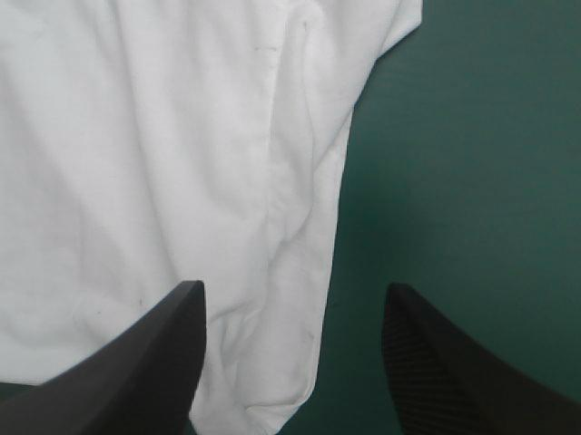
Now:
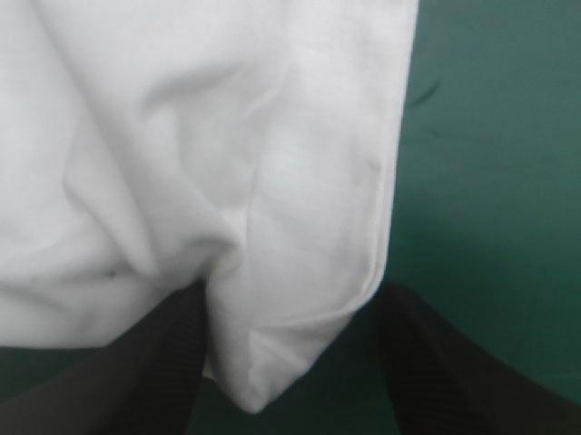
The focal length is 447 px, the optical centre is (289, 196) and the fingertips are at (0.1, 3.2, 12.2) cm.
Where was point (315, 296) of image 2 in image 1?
[281, 395]
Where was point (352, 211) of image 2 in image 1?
[301, 354]
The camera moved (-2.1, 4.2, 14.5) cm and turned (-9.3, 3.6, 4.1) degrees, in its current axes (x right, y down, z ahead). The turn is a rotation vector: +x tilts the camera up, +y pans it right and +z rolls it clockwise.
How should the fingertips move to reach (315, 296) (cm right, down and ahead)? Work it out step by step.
In image 1: (281, 395)
Lens distortion: small
Without the rotation = (281, 395) rotated by (9.3, -3.6, -4.1) degrees = (265, 315)
Parallax in x = 265 - 315 = -50 px
Pixels from centre = 265 - 289 = -24 px
Depth = (focal length * move right - pixels from centre * move ahead) / parallax = (447 * (-2.1) - (-24) * 14.5) / (-50) = (-938.7 - (-348)) / (-50) = -590.7 / (-50) = 11.8 cm
Right of the camera = (x - centre x) * depth / focal length = (315 - 289) * 11.8 / 447 = 0.7 cm
Down from the camera = (y - centre y) * depth / focal length = (296 - 196) * 11.8 / 447 = 2.6 cm
Offset = (right, down, depth) - fingertips = (0.7, 2.6, 11.8) - (0.1, 3.2, 12.2) = (0.6, -0.6, -0.4) cm
Would closing now pinch that exact spot? yes
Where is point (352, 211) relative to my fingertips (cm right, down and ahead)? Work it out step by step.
In image 1: (301, 354)
Lens distortion: small
Without the rotation = (301, 354) rotated by (9.3, -3.6, -4.1) degrees = (281, 276)
Parallax in x = 281 - 352 = -71 px
Pixels from centre = 281 - 289 = -8 px
Depth = (focal length * move right - pixels from centre * move ahead) / parallax = (447 * (-2.1) - (-8) * 14.5) / (-71) = (-938.7 - (-116)) / (-71) = -822.7 / (-71) = 11.6 cm
Right of the camera = (x - centre x) * depth / focal length = (352 - 289) * 11.6 / 447 = 1.6 cm
Down from the camera = (y - centre y) * depth / focal length = (211 - 196) * 11.6 / 447 = 0.4 cm
Offset = (right, down, depth) - fingertips = (1.6, 0.4, 11.6) - (0.1, 3.2, 12.2) = (1.5, -2.8, -0.6) cm
Would closing now pinch that exact spot? no
